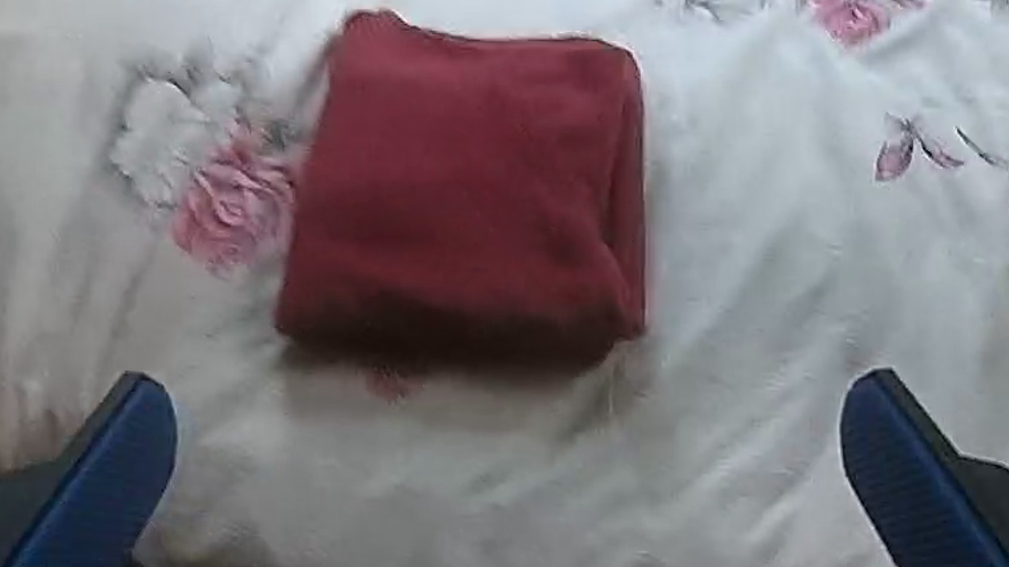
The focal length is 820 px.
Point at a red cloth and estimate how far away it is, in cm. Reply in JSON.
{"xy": [473, 182], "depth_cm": 56.8}
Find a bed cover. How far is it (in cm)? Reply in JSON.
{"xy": [923, 134], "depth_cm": 62.3}
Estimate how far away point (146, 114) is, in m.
0.680
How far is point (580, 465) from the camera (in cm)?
47.6
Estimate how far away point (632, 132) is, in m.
0.608
